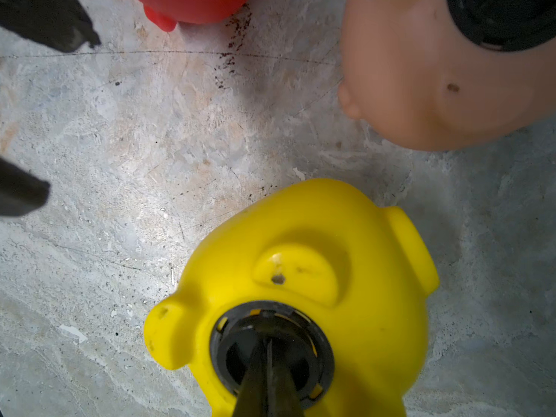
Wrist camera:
Q1. is the black plug at pixel (x=227, y=353) further away than 53 millimeters from cam
A) Yes
B) No
A1. A) Yes

Q2. The yellow piggy bank at pixel (x=375, y=301) to the black plug at pixel (x=227, y=353), how far?
A) 54 millimeters
B) 27 millimeters
A2. A) 54 millimeters

Q3. what's the real distance the point at (x=80, y=176) to the point at (x=336, y=273)
A) 193 millimeters
B) 350 millimeters
A3. A) 193 millimeters

Q4. Need to know if the yellow piggy bank at pixel (x=375, y=301) is further from the camera than the point at (x=80, y=176).
A) Yes
B) No
A4. B) No

Q5. Which is at less depth: the point at (x=179, y=170) or the point at (x=295, y=253)?
A) the point at (x=295, y=253)
B) the point at (x=179, y=170)
A5. A) the point at (x=295, y=253)

